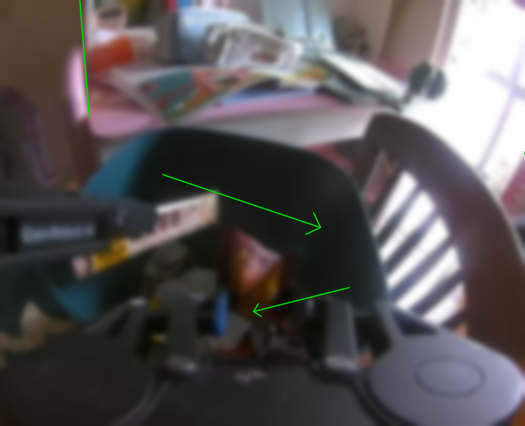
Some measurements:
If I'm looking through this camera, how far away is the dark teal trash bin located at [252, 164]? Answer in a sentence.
The z-distance from the camera to the dark teal trash bin located at [252, 164] is 11.2 in.
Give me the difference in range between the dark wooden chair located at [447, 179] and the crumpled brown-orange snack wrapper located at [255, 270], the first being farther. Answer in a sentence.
Along the depth axis, the dark wooden chair located at [447, 179] lies beyond the crumpled brown-orange snack wrapper located at [255, 270] by 6.4 in.
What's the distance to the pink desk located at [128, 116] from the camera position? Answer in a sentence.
From where the picture was taken, the pink desk located at [128, 116] is about 10.9 in away.
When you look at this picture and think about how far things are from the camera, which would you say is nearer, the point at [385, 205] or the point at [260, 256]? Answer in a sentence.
Checking the point at [385, 205] against the point at [260, 256], the one with less depth is the point at [260, 256].
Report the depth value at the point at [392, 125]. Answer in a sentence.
The point at [392, 125] is at a depth of 15.2 in.
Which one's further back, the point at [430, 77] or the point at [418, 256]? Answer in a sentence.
Between the point at [430, 77] and the point at [418, 256], the greater distance from the camera belongs to the point at [430, 77].
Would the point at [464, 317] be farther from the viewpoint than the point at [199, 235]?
no
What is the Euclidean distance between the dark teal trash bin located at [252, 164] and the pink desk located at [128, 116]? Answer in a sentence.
The distance of the dark teal trash bin located at [252, 164] from the pink desk located at [128, 116] is about 6.3 in.
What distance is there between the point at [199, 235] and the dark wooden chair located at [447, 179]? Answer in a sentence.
The dark wooden chair located at [447, 179] lies at a distance from the point at [199, 235] of about 13.0 in.
